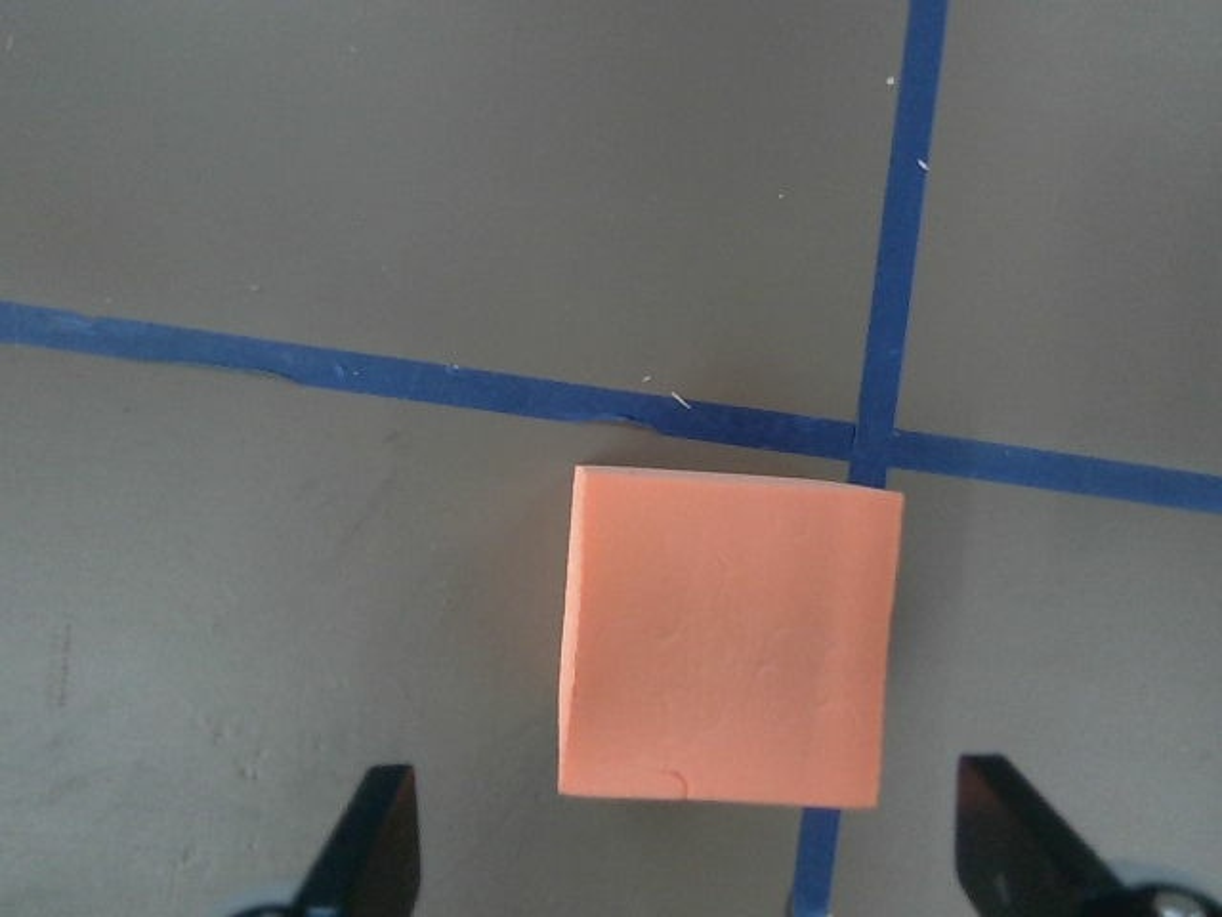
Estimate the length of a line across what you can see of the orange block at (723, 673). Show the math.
Real size ~ 6.1 cm
Opposite edges: (714, 800), (739, 476)
Size in the image = sqrt((739 - 714)**2 + (800 - 476)**2) = 325 px
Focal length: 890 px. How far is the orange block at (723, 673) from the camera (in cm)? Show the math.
Distance = focal length * real size / size in the image = 890 * 6.1 / 325 = 16.7 cm
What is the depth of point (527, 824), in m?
0.223
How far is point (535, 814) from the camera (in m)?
0.223
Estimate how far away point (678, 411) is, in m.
0.222
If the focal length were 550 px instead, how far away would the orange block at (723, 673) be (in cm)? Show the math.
Distance = focal length * real size / size in the image = 550 * 6.1 / 325 = 10.3 cm
